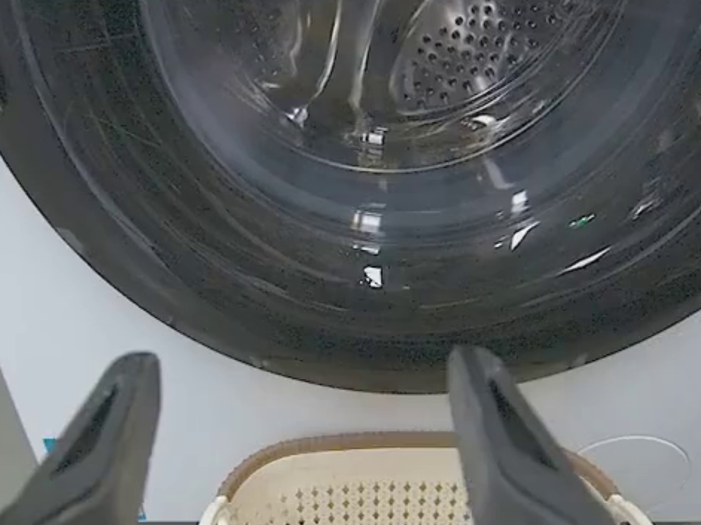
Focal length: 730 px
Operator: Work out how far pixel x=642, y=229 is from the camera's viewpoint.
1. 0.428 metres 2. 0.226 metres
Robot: 1
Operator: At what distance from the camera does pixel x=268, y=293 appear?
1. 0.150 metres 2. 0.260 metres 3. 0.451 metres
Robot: 3
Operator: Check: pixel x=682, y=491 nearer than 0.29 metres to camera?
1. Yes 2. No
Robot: 2
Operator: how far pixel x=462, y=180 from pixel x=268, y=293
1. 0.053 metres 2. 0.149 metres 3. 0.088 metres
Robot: 2
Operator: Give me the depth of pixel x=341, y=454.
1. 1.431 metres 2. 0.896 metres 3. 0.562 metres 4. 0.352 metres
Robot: 3
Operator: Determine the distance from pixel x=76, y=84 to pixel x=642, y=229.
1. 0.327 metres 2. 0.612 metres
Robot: 1
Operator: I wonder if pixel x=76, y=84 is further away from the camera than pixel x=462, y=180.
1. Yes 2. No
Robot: 2
